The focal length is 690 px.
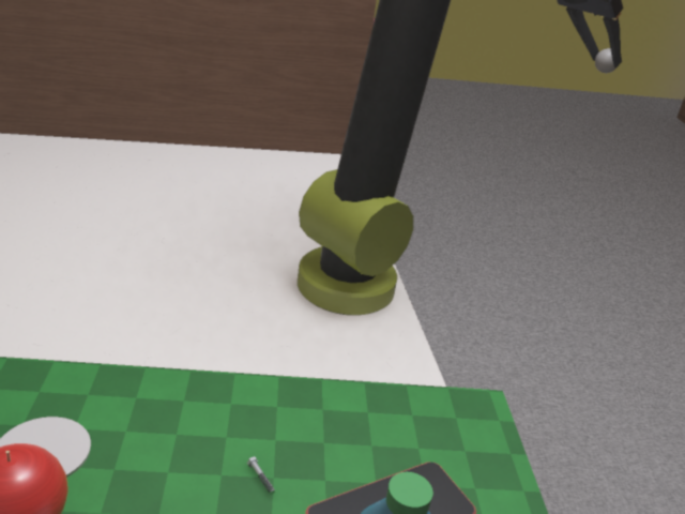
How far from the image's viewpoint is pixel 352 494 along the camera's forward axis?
651 mm

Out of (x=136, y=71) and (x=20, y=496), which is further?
(x=136, y=71)

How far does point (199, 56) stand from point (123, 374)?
720 mm

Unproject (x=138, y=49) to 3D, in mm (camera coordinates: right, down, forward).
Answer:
(-370, -376, 1261)

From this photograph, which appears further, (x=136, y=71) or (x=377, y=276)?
(x=136, y=71)

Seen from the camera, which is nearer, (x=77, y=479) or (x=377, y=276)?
(x=77, y=479)

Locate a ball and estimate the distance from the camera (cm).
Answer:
(605, 61), 116.4 cm

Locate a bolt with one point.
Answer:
(260, 474)

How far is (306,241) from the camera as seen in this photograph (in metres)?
1.09

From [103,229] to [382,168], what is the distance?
45.0 cm

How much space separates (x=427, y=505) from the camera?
0.46 meters

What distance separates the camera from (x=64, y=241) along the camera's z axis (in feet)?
3.26

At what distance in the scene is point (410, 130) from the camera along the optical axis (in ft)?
2.81

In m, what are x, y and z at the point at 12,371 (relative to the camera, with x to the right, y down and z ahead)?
(-0.356, 0.123, 0.748)

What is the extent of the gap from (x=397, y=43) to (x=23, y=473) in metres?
0.58

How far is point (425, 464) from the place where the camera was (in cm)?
69.5

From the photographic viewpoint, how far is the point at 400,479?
475 mm

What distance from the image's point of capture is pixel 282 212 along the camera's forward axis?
116.2 centimetres

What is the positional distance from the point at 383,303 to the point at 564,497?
3.638 ft
